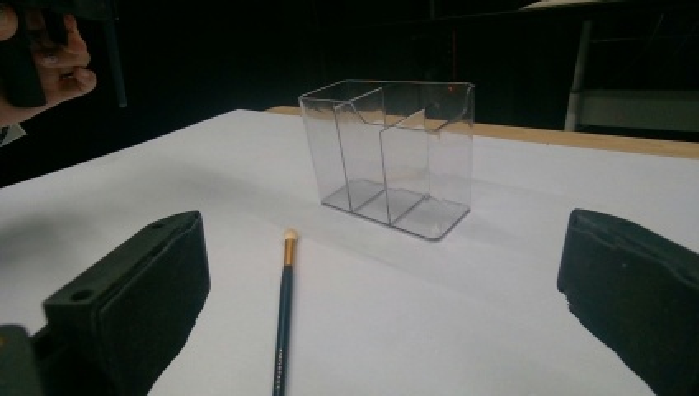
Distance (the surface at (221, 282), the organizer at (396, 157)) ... 154mm
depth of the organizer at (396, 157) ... 251mm
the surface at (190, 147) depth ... 552mm
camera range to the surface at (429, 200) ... 250mm
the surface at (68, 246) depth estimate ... 333mm
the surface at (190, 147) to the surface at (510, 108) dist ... 1497mm
